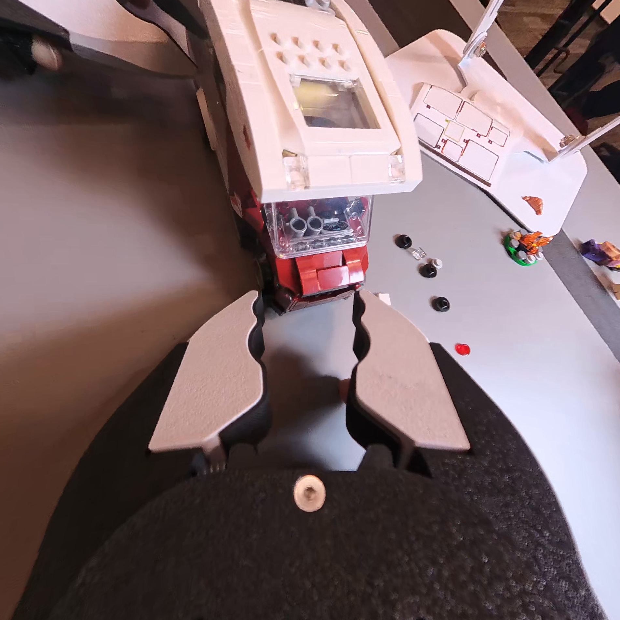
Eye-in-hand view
Prompt: Identify whichever of pixel (x=14, y=193) and pixel (x=427, y=12) lies farther from the camera.
Response: pixel (x=427, y=12)

Prompt: Is the camera closer to pixel (x=116, y=272) than to pixel (x=304, y=191)? Yes or no?
Response: No

Prompt: Which is farther out, pixel (x=315, y=308) or pixel (x=285, y=428)?
Response: pixel (x=315, y=308)

Prompt: Estimate the distance between the camera and pixel (x=479, y=383). I need it in cm. Digits only.
Response: 17.4

Prompt: what's the real distance pixel (x=14, y=193) to pixel (x=116, y=272)
I need it in cm. Digits only.
Response: 6.4

Prompt: Find the real distance, not the image one, between pixel (x=479, y=383) and pixel (x=285, y=428). I need it in cm. Digits only.
Response: 13.2

Prompt: Using depth, how far is pixel (x=315, y=308) from pixel (x=427, y=12) in cm? Digits only.
Response: 39.3

